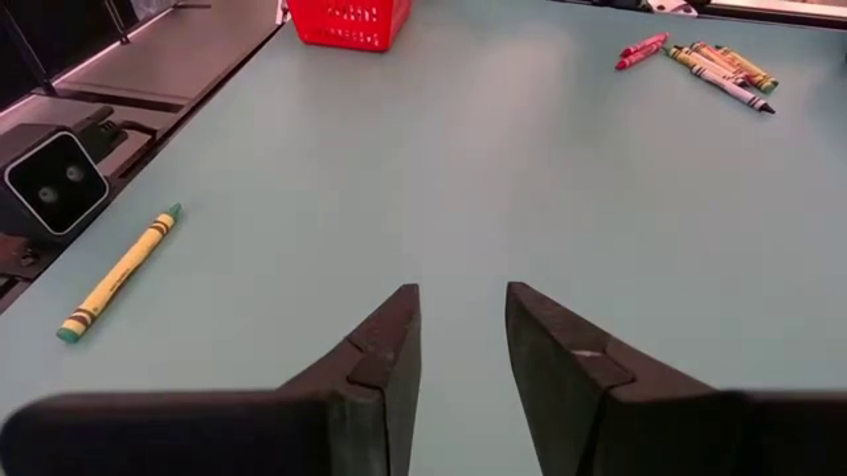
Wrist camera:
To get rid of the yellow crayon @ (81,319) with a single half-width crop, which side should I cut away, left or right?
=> left
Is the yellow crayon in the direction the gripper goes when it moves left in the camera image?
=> yes
